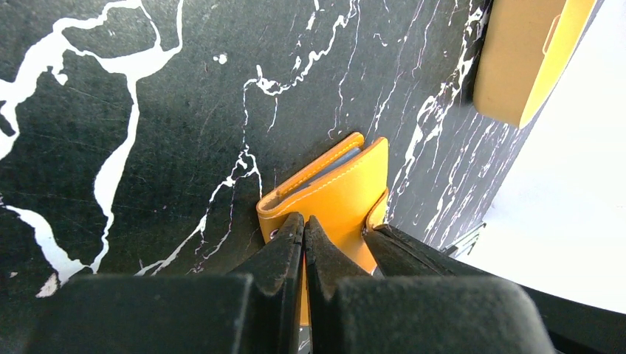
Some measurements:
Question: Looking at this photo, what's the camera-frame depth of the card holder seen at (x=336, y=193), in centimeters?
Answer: About 15.6 cm.

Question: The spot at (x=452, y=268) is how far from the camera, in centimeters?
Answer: About 14.7 cm.

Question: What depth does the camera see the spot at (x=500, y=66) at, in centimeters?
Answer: About 22.7 cm.

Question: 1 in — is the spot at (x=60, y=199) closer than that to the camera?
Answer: No.

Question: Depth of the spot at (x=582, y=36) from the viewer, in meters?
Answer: About 0.552 m.

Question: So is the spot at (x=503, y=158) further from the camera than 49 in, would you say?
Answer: No.

